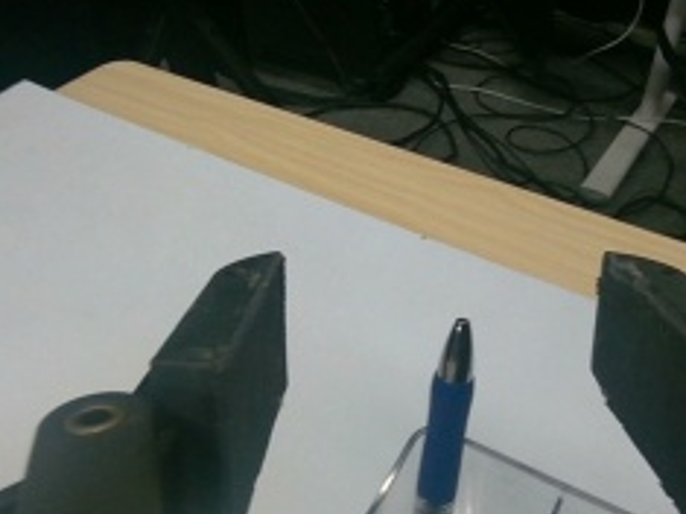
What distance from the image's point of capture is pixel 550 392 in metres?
0.30

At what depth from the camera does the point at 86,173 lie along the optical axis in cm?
46.5

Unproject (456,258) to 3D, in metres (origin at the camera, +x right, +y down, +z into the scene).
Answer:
(0.068, 0.001, 0.375)

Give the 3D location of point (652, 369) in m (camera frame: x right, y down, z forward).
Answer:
(0.041, 0.015, 0.081)

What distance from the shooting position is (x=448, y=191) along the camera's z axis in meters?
0.45

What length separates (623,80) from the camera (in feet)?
5.74

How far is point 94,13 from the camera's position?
136.6cm

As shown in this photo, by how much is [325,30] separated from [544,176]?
675 millimetres

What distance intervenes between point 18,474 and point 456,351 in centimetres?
23.5

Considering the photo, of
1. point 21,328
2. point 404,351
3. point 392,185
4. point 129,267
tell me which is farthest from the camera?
point 392,185

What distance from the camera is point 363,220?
40.7 cm

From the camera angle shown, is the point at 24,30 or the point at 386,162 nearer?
the point at 386,162

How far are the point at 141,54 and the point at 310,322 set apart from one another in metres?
1.35

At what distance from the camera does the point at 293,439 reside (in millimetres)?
298

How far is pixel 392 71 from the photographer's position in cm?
172.3

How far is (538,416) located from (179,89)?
0.44 meters

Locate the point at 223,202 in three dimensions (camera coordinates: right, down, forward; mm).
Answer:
(-79, -36, 430)

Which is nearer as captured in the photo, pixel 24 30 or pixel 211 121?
pixel 211 121

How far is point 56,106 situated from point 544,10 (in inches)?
52.42

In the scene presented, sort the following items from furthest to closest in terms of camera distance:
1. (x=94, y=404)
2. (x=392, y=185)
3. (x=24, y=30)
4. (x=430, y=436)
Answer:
1. (x=24, y=30)
2. (x=392, y=185)
3. (x=430, y=436)
4. (x=94, y=404)

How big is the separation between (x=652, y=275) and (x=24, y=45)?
4.516 feet

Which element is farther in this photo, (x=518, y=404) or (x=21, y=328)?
(x=21, y=328)

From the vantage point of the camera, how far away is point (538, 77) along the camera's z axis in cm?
178.3
